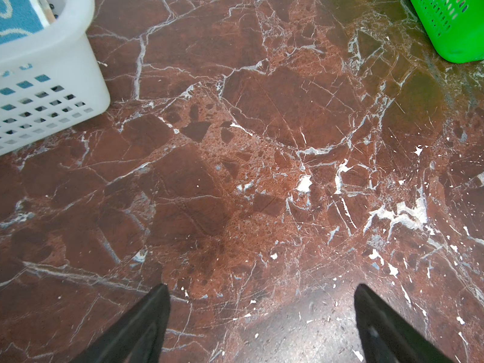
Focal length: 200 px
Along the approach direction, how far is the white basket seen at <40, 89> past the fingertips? 9.5 cm
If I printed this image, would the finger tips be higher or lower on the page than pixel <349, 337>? higher
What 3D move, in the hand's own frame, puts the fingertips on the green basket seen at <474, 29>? right 26.1 cm, up 13.0 cm, forward 23.3 cm
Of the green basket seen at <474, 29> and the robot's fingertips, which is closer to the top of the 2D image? the green basket seen at <474, 29>
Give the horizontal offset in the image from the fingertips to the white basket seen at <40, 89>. left 15.4 cm
